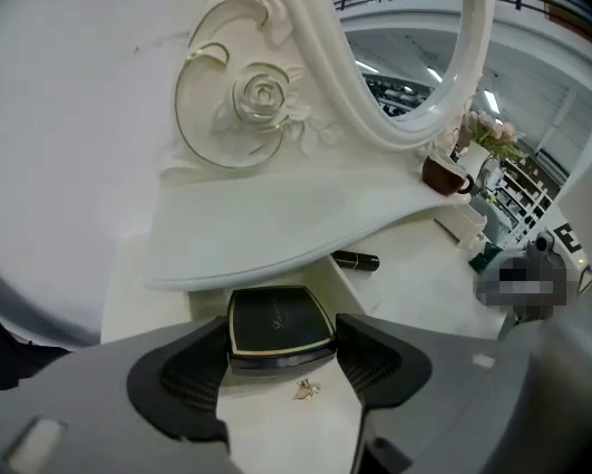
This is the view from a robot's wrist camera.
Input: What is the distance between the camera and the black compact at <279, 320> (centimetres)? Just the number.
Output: 10.4
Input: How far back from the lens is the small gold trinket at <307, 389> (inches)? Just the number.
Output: 5.3
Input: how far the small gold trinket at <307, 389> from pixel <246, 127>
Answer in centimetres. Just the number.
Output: 27.5
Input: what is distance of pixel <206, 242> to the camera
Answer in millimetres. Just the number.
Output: 129
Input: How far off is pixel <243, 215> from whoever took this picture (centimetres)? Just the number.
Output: 16.0
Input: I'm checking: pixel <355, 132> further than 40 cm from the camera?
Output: no
